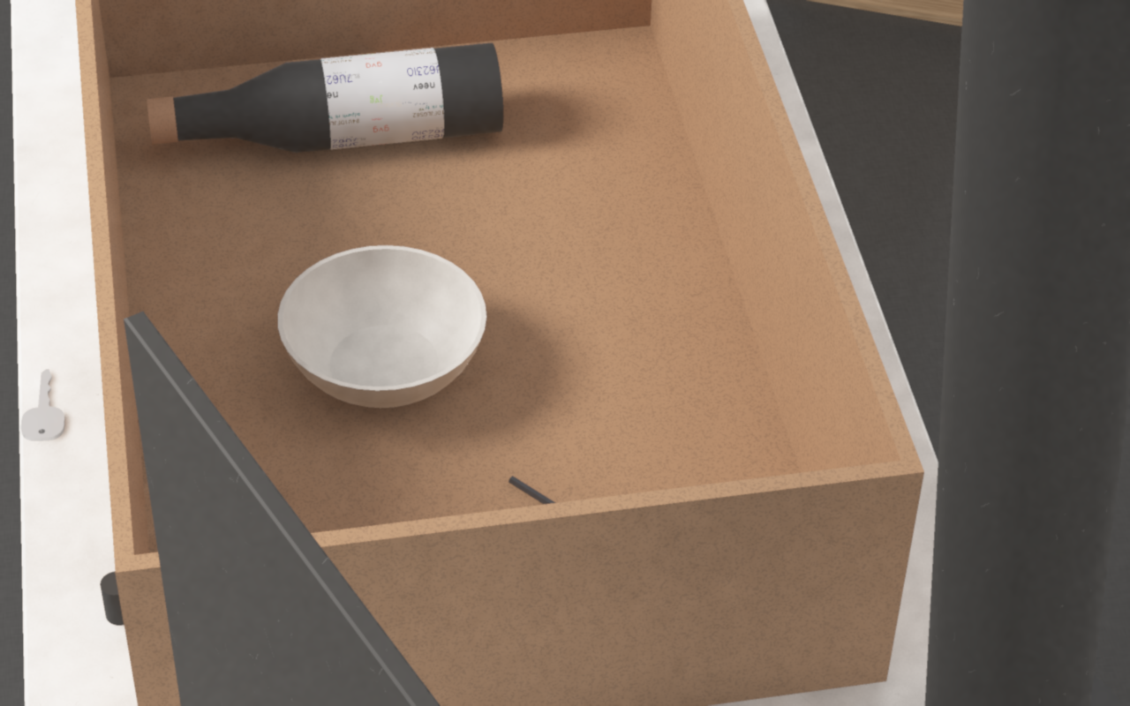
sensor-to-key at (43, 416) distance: 1.5m
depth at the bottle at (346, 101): 1.6m
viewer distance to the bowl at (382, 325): 1.5m
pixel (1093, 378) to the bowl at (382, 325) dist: 0.7m
